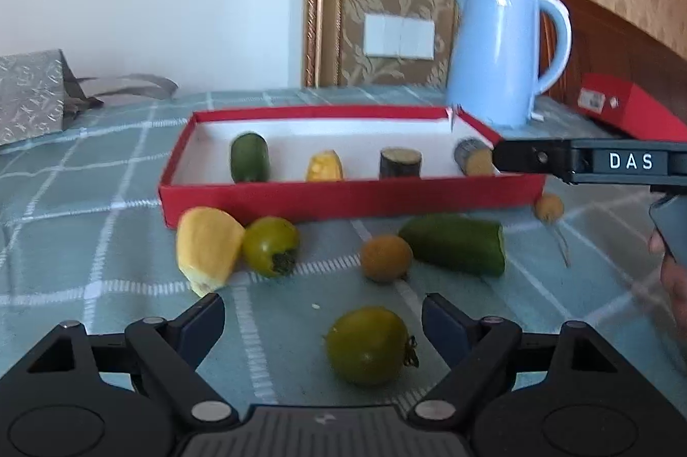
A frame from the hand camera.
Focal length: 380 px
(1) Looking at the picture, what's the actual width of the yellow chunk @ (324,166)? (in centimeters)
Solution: Approximately 2.4 centimeters.
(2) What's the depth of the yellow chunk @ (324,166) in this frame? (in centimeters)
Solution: Approximately 26.4 centimeters.
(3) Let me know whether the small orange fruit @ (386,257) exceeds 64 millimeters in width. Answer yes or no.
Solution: No.
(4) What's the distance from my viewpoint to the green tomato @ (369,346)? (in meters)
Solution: Approximately 0.145 meters.
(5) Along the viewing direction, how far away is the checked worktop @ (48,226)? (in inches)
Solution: Approximately 9.6 inches.
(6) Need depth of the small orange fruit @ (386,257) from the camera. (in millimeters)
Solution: Approximately 211 millimeters.
